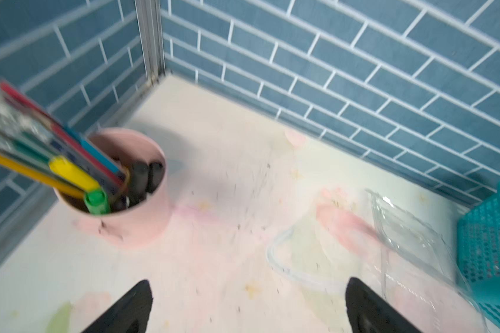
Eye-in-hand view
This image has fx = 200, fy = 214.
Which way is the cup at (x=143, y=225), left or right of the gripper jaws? left
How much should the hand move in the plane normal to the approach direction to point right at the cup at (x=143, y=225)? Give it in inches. 4.8 to the left, then 2.8 down
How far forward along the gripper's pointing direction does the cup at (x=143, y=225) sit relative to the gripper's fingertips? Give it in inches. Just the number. 4.5
